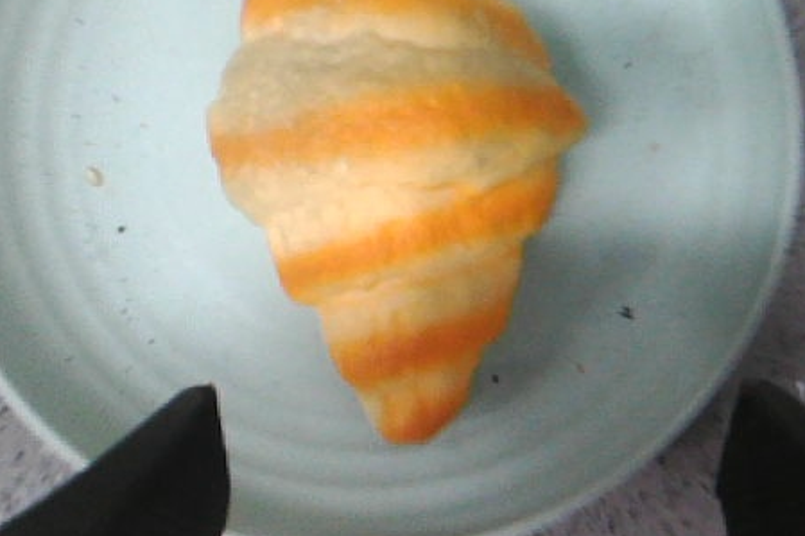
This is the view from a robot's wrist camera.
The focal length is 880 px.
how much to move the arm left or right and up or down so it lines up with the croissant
0.018 m left; 0.028 m up
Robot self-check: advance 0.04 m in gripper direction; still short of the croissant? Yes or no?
Yes
